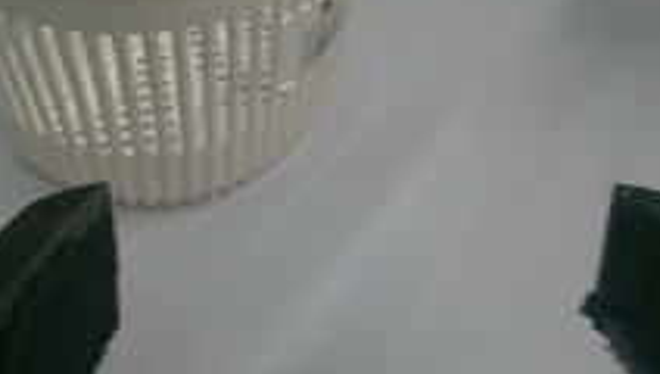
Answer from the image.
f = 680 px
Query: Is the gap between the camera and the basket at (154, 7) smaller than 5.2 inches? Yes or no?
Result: No.
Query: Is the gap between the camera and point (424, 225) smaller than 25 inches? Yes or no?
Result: Yes.
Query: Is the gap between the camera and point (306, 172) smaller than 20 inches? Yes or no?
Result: Yes.
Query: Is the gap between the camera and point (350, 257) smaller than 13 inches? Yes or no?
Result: Yes.
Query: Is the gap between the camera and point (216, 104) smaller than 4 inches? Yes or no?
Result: No.
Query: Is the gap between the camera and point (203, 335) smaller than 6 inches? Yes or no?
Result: No.
